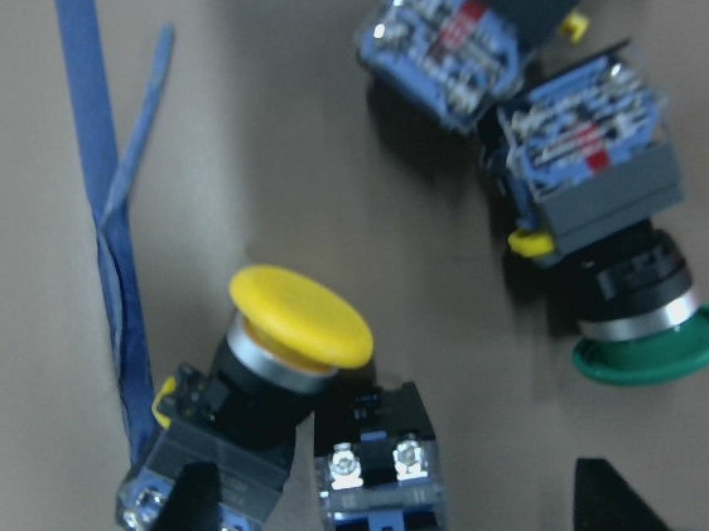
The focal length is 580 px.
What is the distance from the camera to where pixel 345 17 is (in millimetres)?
152

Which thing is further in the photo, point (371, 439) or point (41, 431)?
point (41, 431)

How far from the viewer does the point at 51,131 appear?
6.04 inches

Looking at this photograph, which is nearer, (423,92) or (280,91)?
(423,92)

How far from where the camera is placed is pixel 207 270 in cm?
16.3

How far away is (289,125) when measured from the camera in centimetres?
15.7

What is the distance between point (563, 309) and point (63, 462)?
15.4 cm

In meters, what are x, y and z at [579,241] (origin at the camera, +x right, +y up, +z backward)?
(0.052, 0.006, -0.136)

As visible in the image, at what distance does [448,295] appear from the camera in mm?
168

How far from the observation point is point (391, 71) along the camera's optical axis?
12.9cm

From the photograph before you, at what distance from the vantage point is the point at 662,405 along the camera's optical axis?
17.9 cm

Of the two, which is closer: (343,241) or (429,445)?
(429,445)

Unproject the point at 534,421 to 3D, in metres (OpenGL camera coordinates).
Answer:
(0.054, -0.047, -0.178)

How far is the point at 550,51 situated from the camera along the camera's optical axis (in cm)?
15.7

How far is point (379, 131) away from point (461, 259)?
0.139ft

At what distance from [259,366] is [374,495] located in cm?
4.2

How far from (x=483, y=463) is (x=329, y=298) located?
72 millimetres

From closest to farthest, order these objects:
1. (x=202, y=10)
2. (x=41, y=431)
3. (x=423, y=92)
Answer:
1. (x=423, y=92)
2. (x=202, y=10)
3. (x=41, y=431)

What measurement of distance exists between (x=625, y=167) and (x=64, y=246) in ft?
0.473

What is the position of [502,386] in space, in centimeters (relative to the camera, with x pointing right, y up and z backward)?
(4.4, -3.6, -17.5)

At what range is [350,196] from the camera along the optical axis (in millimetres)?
161

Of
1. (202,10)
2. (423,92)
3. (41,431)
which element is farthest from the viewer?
(41,431)

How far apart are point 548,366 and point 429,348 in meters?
0.036
